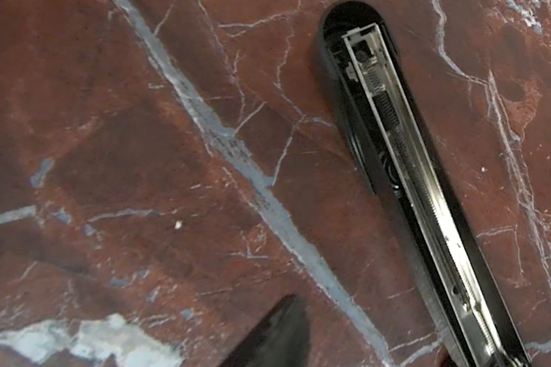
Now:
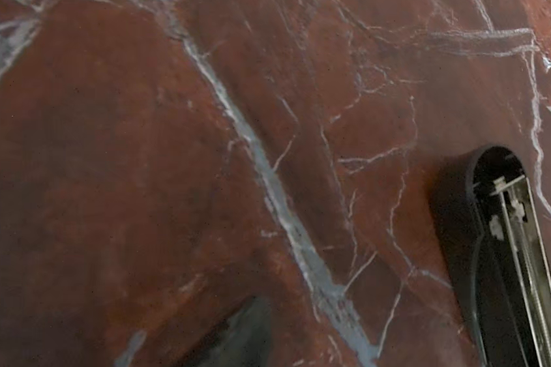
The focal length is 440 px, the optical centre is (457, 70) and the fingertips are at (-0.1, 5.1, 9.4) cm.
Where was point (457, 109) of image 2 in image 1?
out of view
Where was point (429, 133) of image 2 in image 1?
[313, 1]
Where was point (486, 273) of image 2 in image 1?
[355, 110]
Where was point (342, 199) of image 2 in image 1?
[225, 58]
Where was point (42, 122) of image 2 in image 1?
out of view
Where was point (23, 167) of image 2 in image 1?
out of view
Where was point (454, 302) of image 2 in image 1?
[345, 144]
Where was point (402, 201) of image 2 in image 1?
[289, 59]
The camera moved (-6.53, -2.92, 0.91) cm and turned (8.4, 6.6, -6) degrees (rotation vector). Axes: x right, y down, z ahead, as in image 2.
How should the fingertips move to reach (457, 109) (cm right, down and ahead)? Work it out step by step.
Match in image 1: out of view, so can't triangulate
Depth by eye: about 17.1 cm
Right of the camera = (x - centre x) * depth / focal length = (457 - 457) * 17.1 / 440 = 0.0 cm
Down from the camera = (y - centre y) * depth / focal length = (109 - 70) * 17.1 / 440 = 1.5 cm
From the fingertips = (right, down, depth) - fingertips = (0.0, 1.5, 17.1) - (-0.1, 5.1, 9.4) = (0.1, -3.6, 7.7) cm
Between the fingers? no
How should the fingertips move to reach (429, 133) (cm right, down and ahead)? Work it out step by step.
Match in image 1: (313, 1)
Lens distortion: small
Without the rotation = (313, 1) rotated by (-8.4, -6.6, 6) degrees = (262, 47)
Disparity in x = 262 - 429 = -167 px
Pixels from centre = 262 - 457 = -195 px
Depth = (focal length * move right - pixels from centre * move ahead) / disparity = (440 * (-6.53) - (-195) * 0.91) / (-167) = (-2873.2 - (-177.45)) / (-167) = -2695.75 / (-167) = 16.1 cm
Right of the camera = (x - centre x) * depth / focal length = (429 - 457) * 16.1 / 440 = -1.0 cm
Down from the camera = (y - centre y) * depth / focal length = (133 - 70) * 16.1 / 440 = 2.3 cm
From the fingertips = (right, down, depth) - fingertips = (-1.0, 2.3, 16.1) - (-0.1, 5.1, 9.4) = (-0.9, -2.8, 6.7) cm
Between the fingers? no
